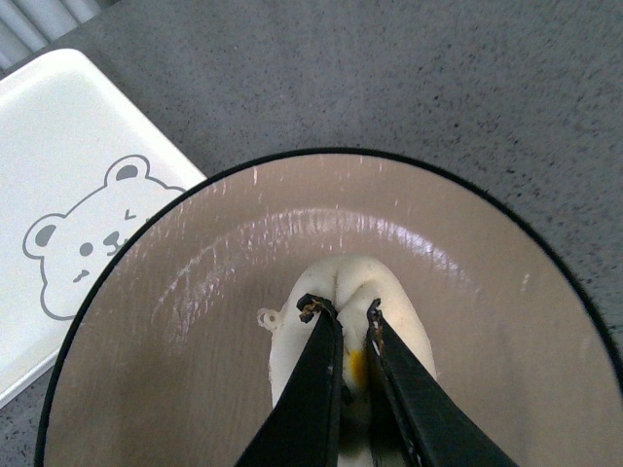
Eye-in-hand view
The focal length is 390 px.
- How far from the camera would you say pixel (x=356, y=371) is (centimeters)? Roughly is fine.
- 8 cm.
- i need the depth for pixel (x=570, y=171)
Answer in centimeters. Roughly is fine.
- 22 cm.
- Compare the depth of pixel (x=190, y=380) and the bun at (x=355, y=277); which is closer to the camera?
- The bun at (x=355, y=277).
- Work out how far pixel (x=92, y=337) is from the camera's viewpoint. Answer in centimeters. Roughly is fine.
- 17 cm.
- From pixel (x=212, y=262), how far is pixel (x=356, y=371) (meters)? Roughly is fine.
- 0.13 m.
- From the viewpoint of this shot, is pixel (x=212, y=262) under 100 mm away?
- Nope.
